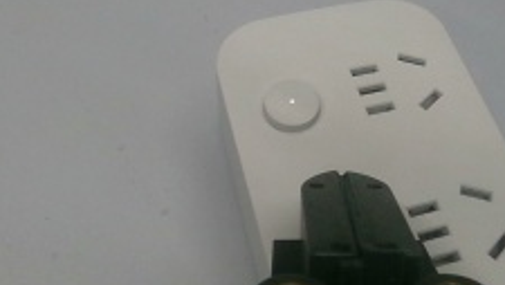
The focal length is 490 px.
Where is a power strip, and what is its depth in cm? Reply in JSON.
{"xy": [351, 97], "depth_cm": 13.8}
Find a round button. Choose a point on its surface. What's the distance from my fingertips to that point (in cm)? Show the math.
Where the fingertips would meet: pixel (325, 212), depth ≈ 11.2 cm
Round button: pixel (292, 99), depth ≈ 13.3 cm
Ahead = object depth - fingertip depth = 13.3 - 11.2 = 2.1 cm
Right of the fingertips ≈ -0.7 cm
Down from the fingertips ≈ -2.9 cm
Straight-line distance = √(ahead² + right² + down²) = √(2.1² + (-0.7)² + (-2.9)²) = 3.6 cm
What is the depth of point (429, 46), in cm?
14.8
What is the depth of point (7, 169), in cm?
15.2
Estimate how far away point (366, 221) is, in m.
0.083
